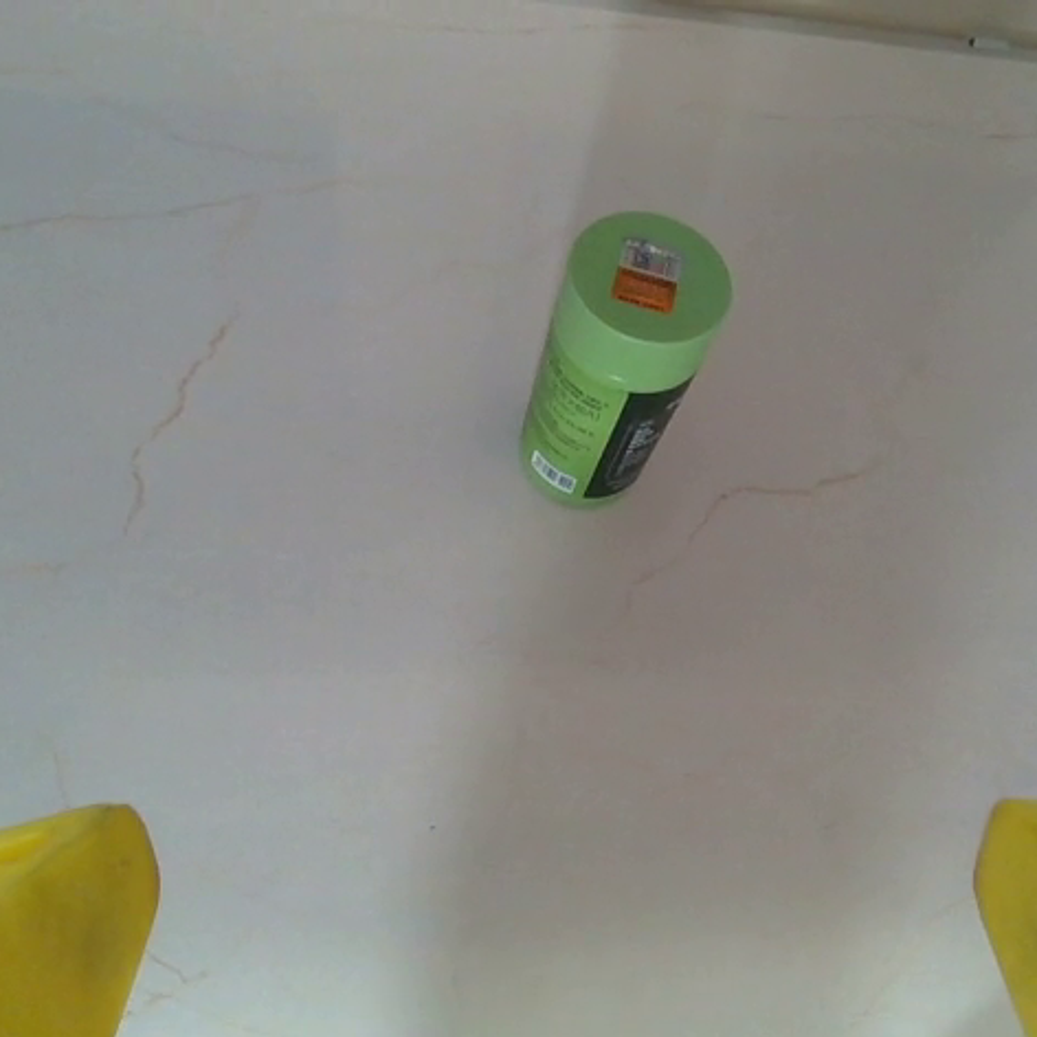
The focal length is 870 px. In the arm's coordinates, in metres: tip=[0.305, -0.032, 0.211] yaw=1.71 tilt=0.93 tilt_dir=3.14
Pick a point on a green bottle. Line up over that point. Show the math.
Green bottle: at (644, 302)
Going straight down, the gripper lands at: (450, 920)
Gap right in the picture ≈ 0.040 m
Gap up in the picture ≈ 0.153 m
Picture right, in the arm's axes = (cos(yaw), sin(yaw)) = (cos(1.71), sin(1.71)) = (-0.139, 0.990)
Picture up, in the arm's axes = (-sin(yaw), cos(yaw)) = (-0.990, -0.139)
Move = gap right × picture right + gap up × picture up = 0.040 × (-0.139, 0.990) + 0.153 × (-0.990, -0.139) = (-0.157, 0.018) m
New position = tip + move = (0.305, -0.032) + (-0.157, 0.018) = (0.148, -0.014) m
Distance to move = √((-0.157)² + 0.018²) = 0.158 m
Lined up before the move (within 0.02 m)? 0.158 ≥ 0.02, so no
